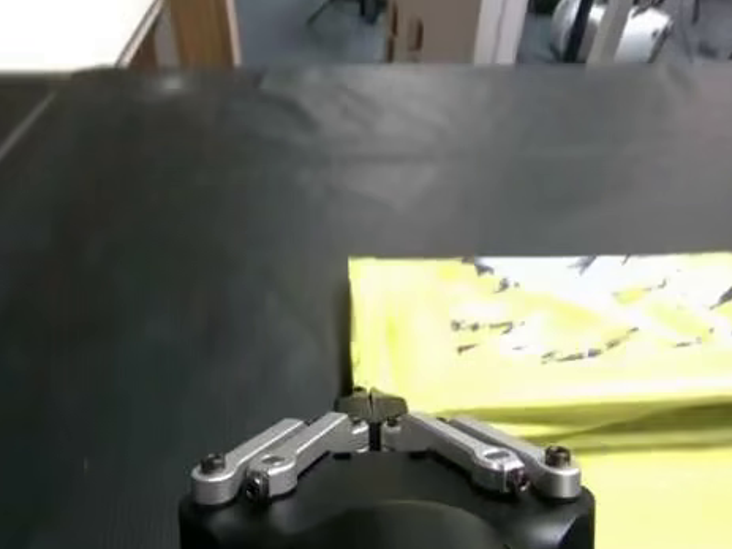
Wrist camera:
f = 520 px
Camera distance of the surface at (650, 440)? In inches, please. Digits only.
10

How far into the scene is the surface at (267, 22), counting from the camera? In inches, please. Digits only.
124

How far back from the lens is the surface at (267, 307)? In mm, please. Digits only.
305

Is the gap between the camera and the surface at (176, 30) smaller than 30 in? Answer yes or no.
No.

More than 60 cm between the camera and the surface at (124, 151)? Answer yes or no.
No.

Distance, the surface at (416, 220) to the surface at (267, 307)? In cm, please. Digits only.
13

